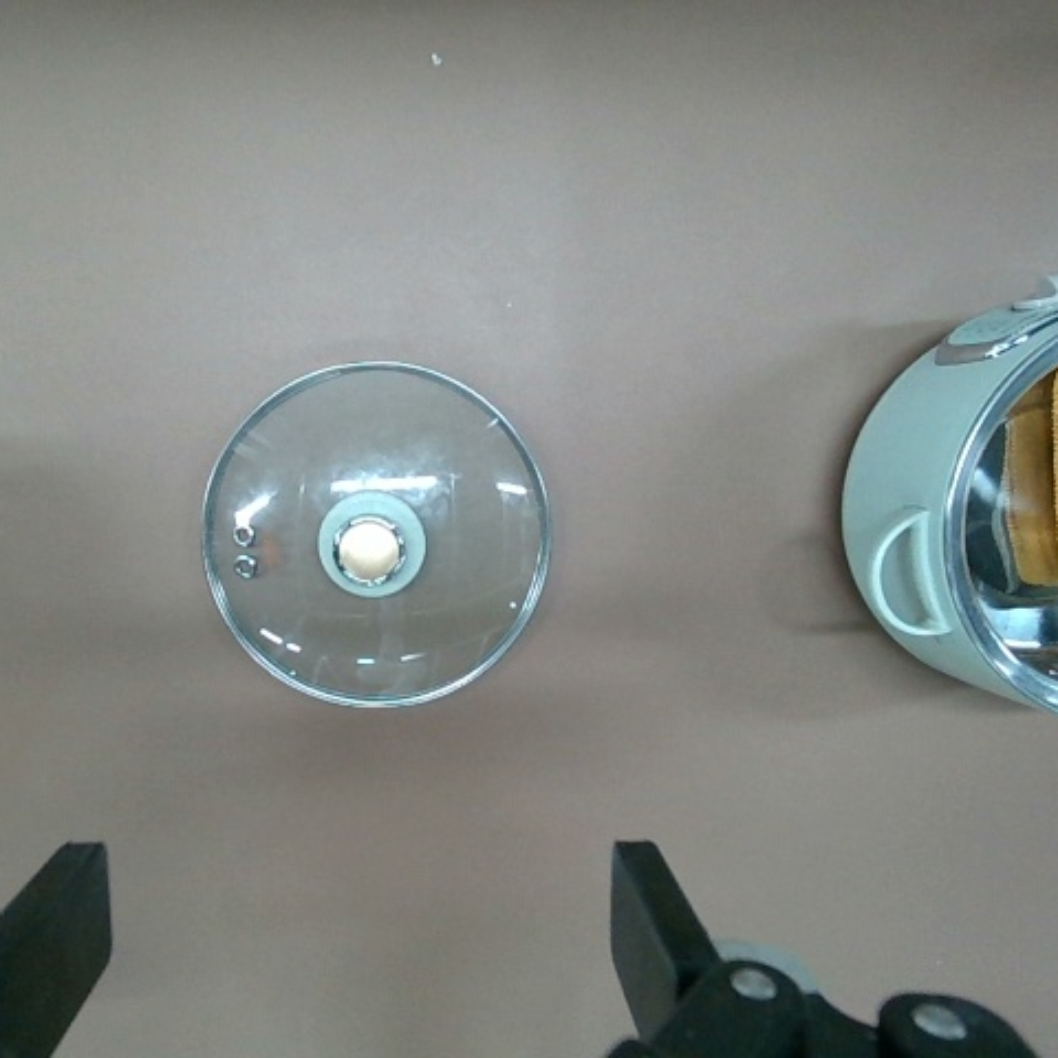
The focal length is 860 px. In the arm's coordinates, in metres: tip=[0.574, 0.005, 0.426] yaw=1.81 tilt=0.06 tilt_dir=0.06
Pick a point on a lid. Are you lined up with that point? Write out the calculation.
Lid: pixel (373, 538)
Spot straight below the gripper: (407, 545)
Offset right in the picture ≈ -0.020 m
Offset up in the picture ≈ 0.007 m
Picture right, in the arm's axes = (cos(yaw), sin(yaw)) = (cos(1.81), sin(1.81)) = (-0.237, 0.972)
Picture up, in the arm's axes = (-sin(yaw), cos(yaw)) = (-0.972, -0.237)
Move = offset right × picture right + offset up × picture up = -0.020 × (-0.237, 0.972) + 0.007 × (-0.972, -0.237) = (-0.002, -0.021) m
New position = tip + move = (0.574, 0.005) + (-0.002, -0.021) = (0.572, -0.016) m
Length of the move = √((-0.002)² + (-0.021)²) = 0.021 m
Lined up (within 0.02 m)? 0.021 ≥ 0.02, so no
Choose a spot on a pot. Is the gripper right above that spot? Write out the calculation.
Pot: pixel (904, 505)
Spot straight below the gripper: (407, 545)
Offset right in the picture ≈ 0.290 m
Offset up in the picture ≈ 0.026 m
Picture right, in the arm's axes = (cos(yaw), sin(yaw)) = (cos(1.81), sin(1.81)) = (-0.237, 0.972)
Picture up, in the arm's axes = (-sin(yaw), cos(yaw)) = (-0.972, -0.237)
Move = offset right × picture right + offset up × picture up = 0.290 × (-0.237, 0.972) + 0.026 × (-0.972, -0.237) = (-0.094, 0.276) m
New position = tip + move = (0.574, 0.005) + (-0.094, 0.276) = (0.480, 0.281) m
Length of the move = √((-0.094)² + 0.276²) = 0.292 m
Lined up (within 0.02 m)? 0.292 ≥ 0.02, so no
